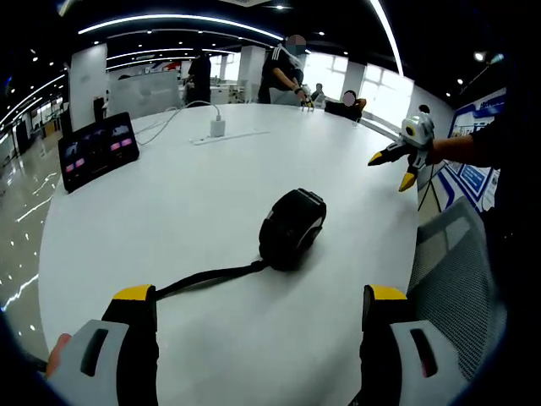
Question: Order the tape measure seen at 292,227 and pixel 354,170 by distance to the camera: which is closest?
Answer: It's the tape measure seen at 292,227.

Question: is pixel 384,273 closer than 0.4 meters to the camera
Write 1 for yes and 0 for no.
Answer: 1

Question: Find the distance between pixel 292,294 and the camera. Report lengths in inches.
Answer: The depth is 7.3 inches.

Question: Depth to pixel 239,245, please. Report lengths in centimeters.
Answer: About 23.2 centimeters from the camera.

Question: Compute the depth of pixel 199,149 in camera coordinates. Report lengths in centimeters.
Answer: It's 44.5 centimeters away.

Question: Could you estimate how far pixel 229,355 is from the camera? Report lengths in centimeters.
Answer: I'd say 12.3 centimeters.

